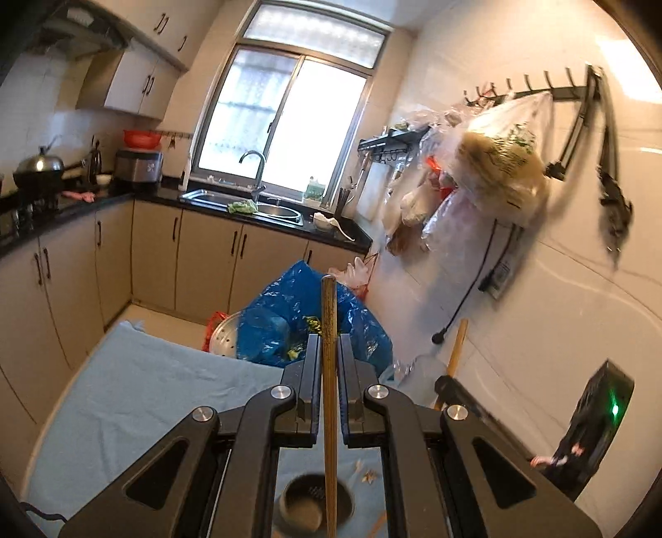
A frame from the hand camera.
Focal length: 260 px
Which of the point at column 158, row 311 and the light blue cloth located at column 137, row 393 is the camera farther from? point at column 158, row 311
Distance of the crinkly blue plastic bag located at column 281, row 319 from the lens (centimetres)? 73.7
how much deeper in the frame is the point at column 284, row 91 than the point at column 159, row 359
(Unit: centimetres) 116.1
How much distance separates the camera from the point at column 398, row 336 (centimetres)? 91.8
